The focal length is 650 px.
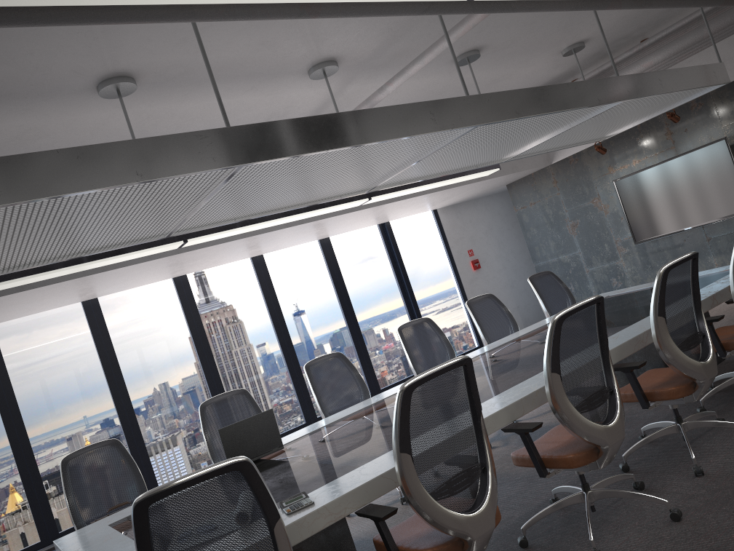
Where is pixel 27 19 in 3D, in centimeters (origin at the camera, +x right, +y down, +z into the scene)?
(-118, -89, 224)

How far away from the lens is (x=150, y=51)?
3.93 m

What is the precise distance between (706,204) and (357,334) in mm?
5022

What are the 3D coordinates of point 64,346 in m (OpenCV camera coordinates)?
(-3.56, 0.83, 7.59)

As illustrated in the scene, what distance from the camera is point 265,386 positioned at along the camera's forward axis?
8801mm

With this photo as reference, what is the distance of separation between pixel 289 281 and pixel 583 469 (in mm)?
6502

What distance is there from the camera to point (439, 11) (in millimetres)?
3362

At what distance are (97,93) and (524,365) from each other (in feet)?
11.0

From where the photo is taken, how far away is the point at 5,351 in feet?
23.8

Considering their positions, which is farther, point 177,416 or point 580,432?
point 177,416

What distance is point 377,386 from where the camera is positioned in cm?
972

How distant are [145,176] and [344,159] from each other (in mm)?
1300

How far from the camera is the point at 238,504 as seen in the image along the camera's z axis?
7.19 ft

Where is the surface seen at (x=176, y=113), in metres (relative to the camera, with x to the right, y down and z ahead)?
(-1.49, -1.27, 5.04)

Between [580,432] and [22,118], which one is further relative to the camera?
[22,118]

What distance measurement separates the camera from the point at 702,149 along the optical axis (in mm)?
7959

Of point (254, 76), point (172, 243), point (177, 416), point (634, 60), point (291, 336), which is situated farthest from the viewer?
point (291, 336)

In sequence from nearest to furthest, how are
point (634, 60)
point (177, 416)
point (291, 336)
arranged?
1. point (634, 60)
2. point (177, 416)
3. point (291, 336)

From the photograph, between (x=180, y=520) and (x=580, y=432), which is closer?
(x=180, y=520)

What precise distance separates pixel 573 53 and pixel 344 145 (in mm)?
4600

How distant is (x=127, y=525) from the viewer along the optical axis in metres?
3.55

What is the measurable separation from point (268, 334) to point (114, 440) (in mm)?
4591

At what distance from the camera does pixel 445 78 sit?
6516 mm
